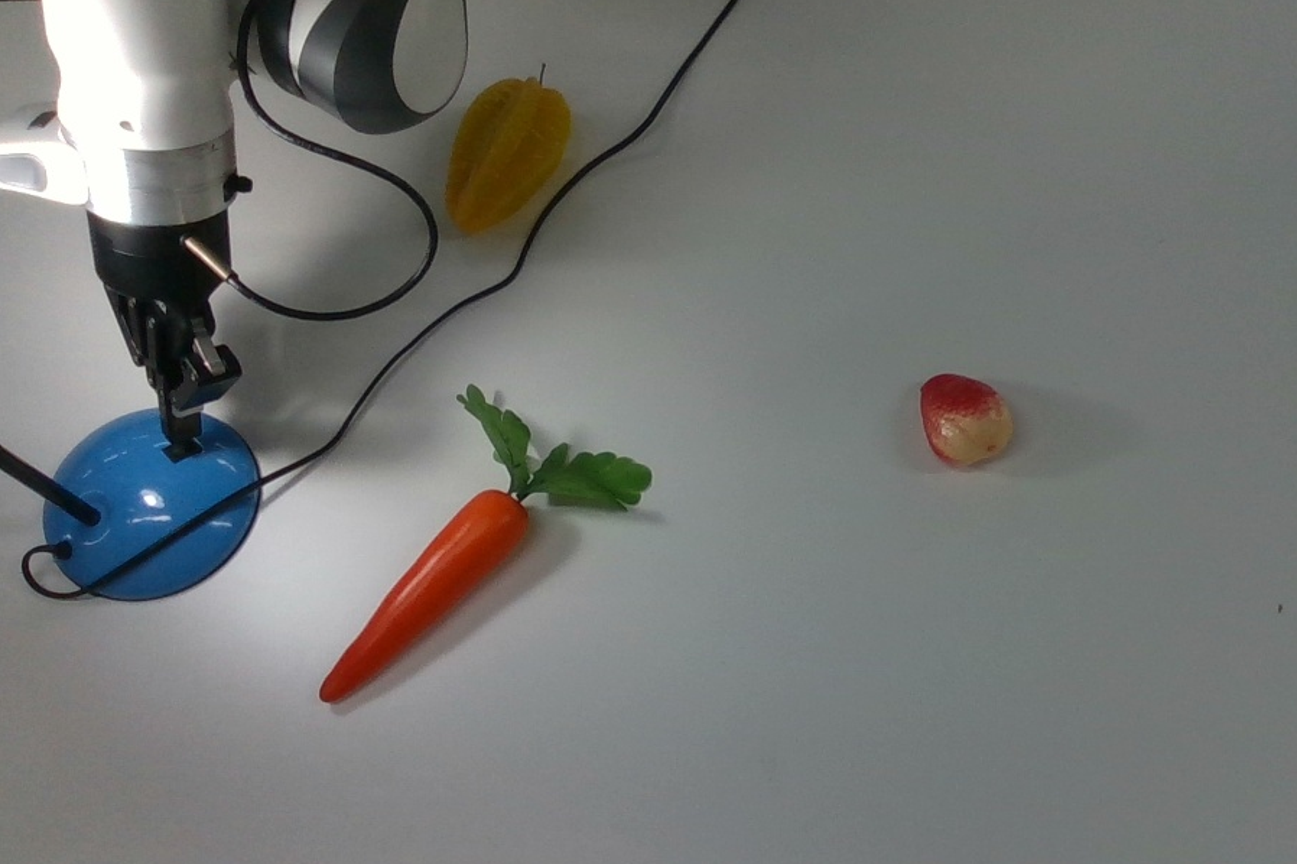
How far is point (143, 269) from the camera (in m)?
0.737
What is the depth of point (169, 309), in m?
0.768
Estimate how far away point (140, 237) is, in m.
0.727
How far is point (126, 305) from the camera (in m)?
0.790
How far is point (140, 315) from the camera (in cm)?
79.3
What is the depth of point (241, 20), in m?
0.708
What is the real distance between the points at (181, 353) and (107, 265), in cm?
6.9
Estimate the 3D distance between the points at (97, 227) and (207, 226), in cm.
5.6
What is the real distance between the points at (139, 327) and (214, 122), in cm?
16.5
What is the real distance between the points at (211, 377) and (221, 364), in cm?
1.1
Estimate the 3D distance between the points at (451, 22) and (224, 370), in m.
0.253
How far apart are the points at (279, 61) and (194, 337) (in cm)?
17.6
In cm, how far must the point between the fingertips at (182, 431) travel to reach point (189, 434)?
1.5
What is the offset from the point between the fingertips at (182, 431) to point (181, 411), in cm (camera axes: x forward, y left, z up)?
-2.7, -1.3, 1.3
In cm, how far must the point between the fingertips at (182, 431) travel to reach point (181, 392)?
6.8
